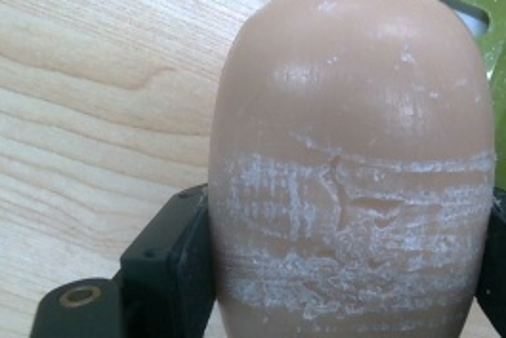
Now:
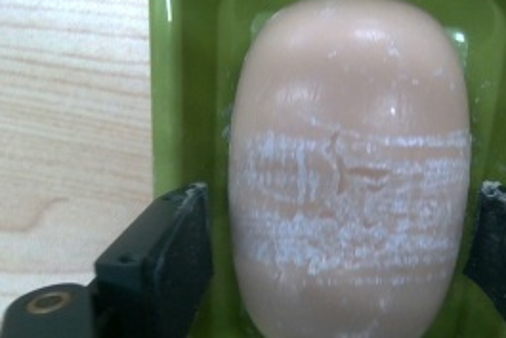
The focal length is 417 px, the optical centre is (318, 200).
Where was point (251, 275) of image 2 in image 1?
moved
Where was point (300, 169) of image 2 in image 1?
moved
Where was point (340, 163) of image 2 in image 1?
moved
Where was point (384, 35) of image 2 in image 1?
moved
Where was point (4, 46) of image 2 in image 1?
out of view
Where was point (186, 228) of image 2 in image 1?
on the gripper
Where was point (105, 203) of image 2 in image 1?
[207, 79]
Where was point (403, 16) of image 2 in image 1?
moved
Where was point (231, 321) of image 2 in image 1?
hidden
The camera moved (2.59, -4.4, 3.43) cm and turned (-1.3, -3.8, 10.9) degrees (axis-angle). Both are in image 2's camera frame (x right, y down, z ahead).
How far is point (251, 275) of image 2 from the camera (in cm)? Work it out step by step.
Same point in image 1: it moved, so can't triangulate
Depth by eye ≈ 7.9 cm
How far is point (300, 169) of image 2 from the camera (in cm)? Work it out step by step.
Same point in image 1: it moved, so can't triangulate
Depth by eye ≈ 7.1 cm
